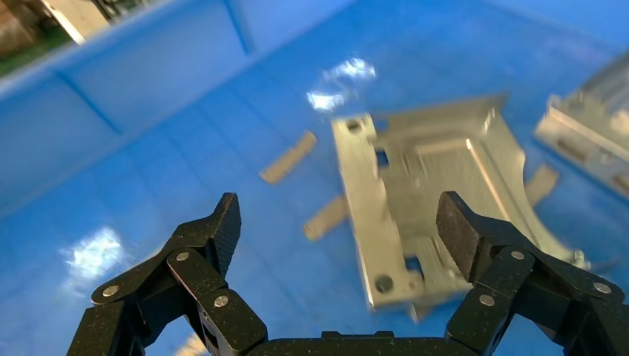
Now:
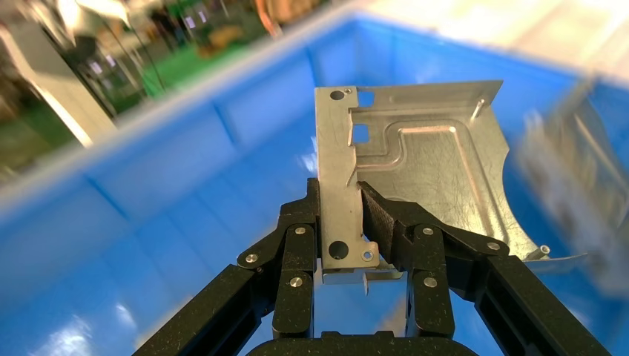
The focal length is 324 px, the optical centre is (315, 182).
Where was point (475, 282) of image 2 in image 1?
on the gripper
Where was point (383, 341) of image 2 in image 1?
on the gripper
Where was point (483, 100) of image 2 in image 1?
moved
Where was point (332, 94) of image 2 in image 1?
moved
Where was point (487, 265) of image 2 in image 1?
on the gripper
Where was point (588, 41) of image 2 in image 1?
out of view
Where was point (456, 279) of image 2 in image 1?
on the gripper
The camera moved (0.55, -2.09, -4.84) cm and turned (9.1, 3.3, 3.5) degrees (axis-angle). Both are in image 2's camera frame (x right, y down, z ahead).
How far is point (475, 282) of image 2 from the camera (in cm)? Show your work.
Same point in image 1: it moves with the camera, so can't triangulate
Depth ≈ 11.1 cm
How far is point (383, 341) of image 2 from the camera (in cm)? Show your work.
Same point in image 1: it moves with the camera, so can't triangulate
Depth ≈ 6.9 cm
